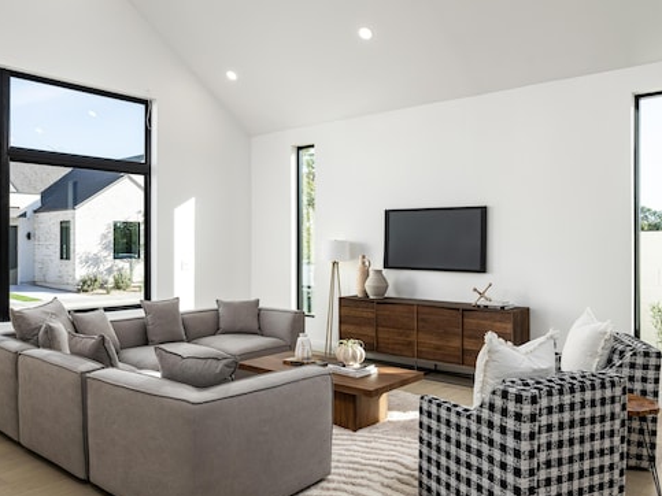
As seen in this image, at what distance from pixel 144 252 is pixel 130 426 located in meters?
4.53

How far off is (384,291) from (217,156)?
117 inches

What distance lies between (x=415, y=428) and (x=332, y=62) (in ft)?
12.9

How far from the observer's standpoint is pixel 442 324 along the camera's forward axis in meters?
5.70

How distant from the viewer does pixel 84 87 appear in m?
6.34

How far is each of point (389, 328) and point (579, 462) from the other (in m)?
3.50

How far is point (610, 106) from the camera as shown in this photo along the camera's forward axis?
5.21 metres

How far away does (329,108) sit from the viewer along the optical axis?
23.0 feet

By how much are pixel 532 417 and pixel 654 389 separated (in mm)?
1434

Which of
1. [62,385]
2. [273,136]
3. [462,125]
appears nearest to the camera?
[62,385]

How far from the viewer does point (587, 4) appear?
468cm

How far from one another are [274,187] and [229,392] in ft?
17.7

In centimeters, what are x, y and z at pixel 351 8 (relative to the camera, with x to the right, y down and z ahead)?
(19, -229, 550)

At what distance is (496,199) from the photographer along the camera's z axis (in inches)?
232

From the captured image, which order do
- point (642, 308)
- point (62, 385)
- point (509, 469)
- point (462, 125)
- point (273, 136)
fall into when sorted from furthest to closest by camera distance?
point (273, 136), point (462, 125), point (642, 308), point (62, 385), point (509, 469)

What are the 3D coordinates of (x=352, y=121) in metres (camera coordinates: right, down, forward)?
(0.26, -1.54, 7.02)

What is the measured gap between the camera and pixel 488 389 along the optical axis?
2752 millimetres

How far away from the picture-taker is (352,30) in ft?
18.9

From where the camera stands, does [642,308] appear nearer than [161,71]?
Yes

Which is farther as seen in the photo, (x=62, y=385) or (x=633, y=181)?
(x=633, y=181)

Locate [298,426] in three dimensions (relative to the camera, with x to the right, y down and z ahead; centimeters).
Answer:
(-17, 92, 297)

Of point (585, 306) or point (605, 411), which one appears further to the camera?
point (585, 306)

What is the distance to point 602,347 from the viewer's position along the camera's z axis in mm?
3162
